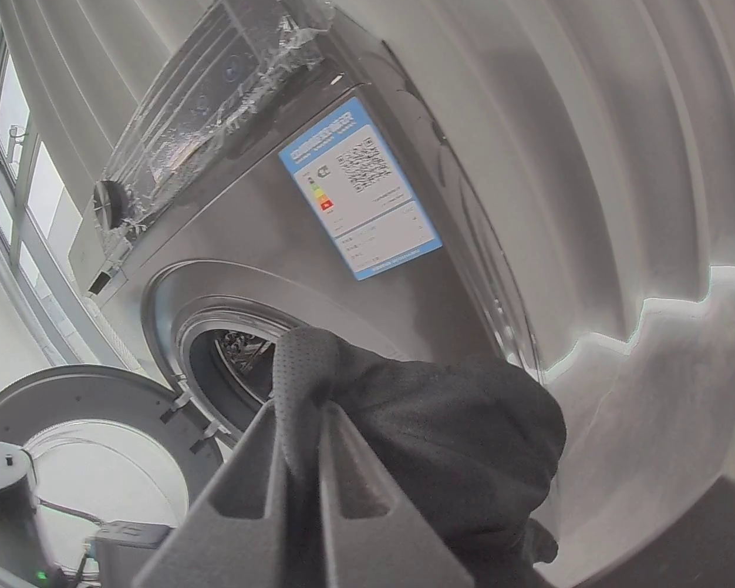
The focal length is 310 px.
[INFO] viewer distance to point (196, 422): 18 inches.
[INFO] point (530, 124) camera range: 20 inches.
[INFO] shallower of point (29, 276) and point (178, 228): Point (178, 228).
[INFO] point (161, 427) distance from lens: 16 inches.
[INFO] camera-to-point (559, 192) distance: 22 inches.
